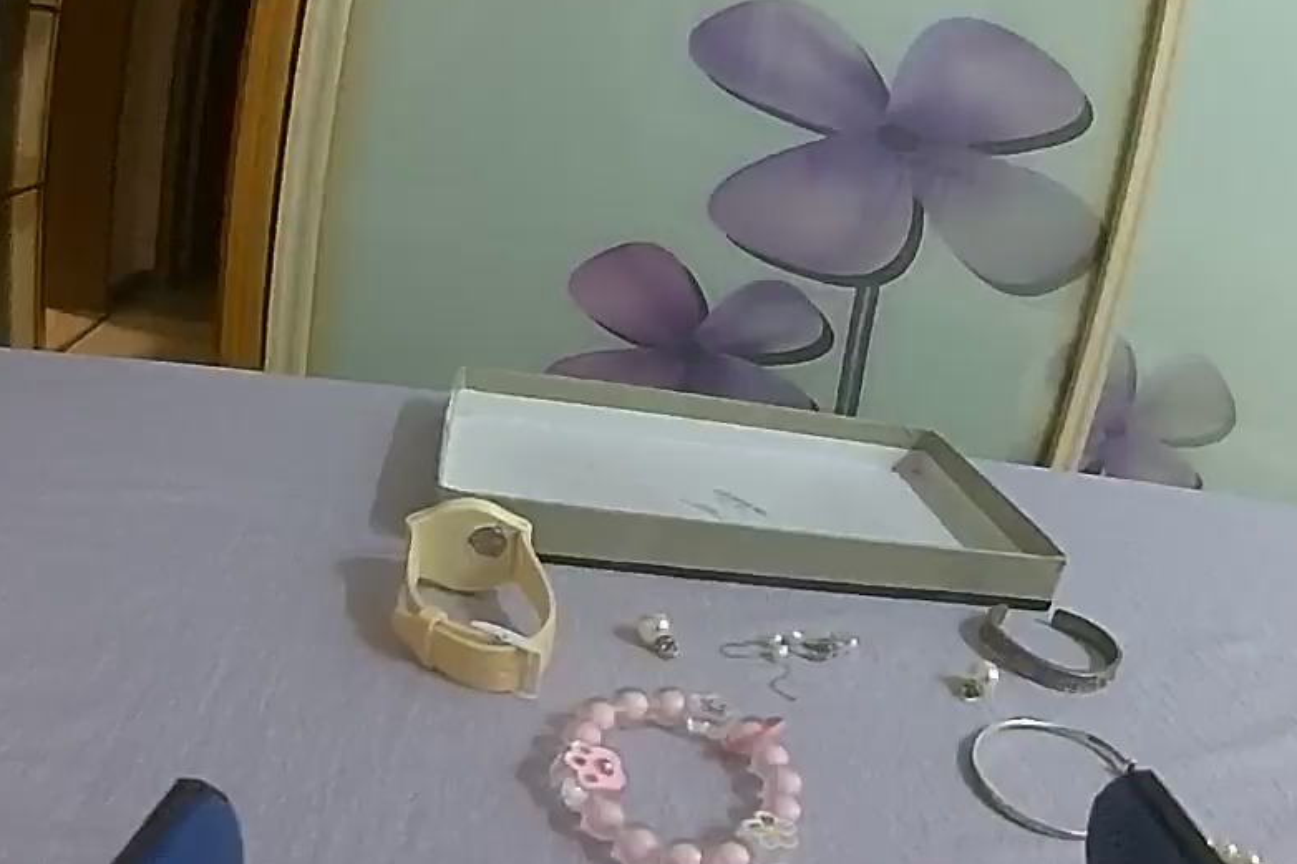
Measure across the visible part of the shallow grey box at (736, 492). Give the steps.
Actual span ≈ 31.2 cm
Edges: (440, 453), (1044, 533)
Span in the image = sqrt((1044 - 440)^2 + (533 - 453)^2) = 609 px
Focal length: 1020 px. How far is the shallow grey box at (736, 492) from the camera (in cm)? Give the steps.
Distance = focal length * actual span / span in the image = 1020 * 31.2 / 609 = 52.3 cm
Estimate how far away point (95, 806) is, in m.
0.23
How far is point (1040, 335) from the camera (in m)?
1.03
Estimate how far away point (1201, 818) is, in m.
0.33
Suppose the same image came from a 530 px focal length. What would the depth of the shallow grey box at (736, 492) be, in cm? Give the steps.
Distance = focal length * actual span / span in the image = 530 * 31.2 / 609 = 27.2 cm
